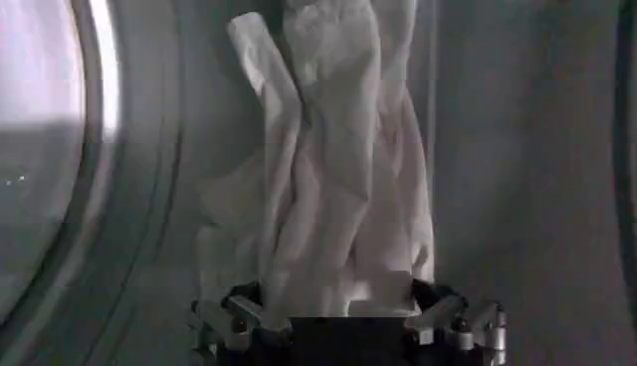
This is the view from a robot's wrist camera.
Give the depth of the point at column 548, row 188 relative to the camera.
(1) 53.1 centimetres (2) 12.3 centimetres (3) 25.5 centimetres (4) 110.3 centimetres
(3)
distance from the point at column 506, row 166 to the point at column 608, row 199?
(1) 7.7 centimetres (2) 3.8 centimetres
(1)
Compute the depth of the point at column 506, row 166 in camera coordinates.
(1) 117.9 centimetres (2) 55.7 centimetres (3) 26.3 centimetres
(3)
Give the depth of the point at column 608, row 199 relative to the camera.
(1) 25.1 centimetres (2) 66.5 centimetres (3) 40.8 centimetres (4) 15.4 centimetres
(1)
